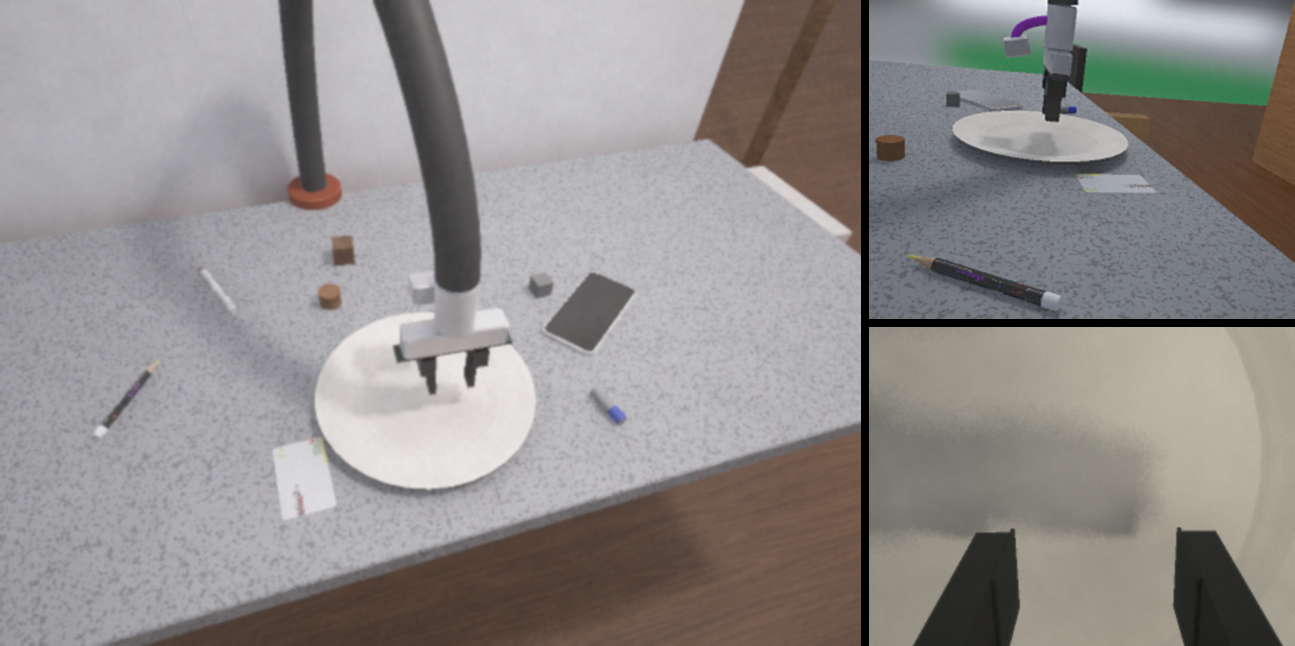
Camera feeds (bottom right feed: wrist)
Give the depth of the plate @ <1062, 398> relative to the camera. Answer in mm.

About 114 millimetres.

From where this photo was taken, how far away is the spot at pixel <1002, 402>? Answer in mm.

About 115 millimetres.

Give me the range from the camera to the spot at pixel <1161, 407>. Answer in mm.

About 114 millimetres.

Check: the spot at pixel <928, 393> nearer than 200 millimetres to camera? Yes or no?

Yes.

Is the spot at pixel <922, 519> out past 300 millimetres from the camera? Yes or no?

No.

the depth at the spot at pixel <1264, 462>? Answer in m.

About 0.119 metres.

